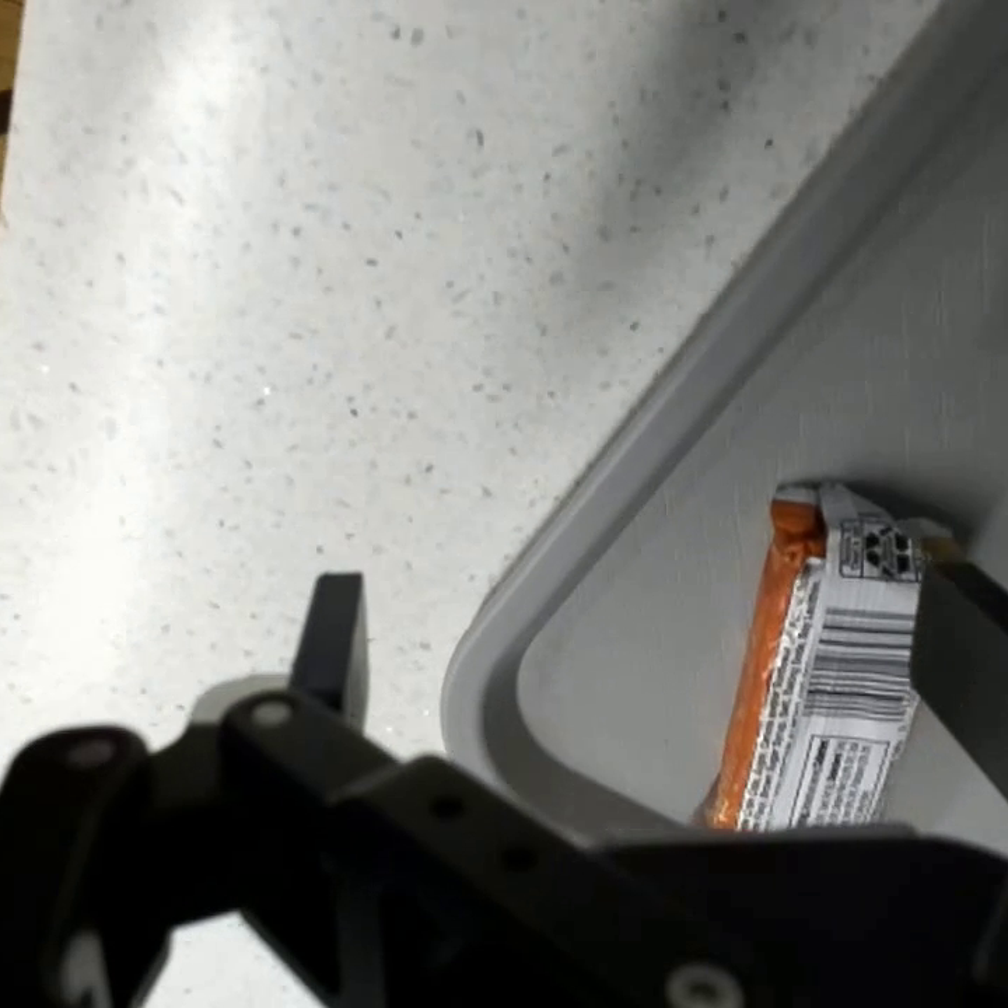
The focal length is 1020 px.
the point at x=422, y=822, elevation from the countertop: 16.5 cm.
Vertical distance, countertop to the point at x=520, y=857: 16.8 cm.
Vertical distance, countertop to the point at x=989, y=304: 0.0 cm.
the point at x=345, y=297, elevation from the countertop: 0.0 cm.
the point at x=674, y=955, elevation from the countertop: 18.0 cm.
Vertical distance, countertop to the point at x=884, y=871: 16.3 cm.
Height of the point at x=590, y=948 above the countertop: 17.9 cm.
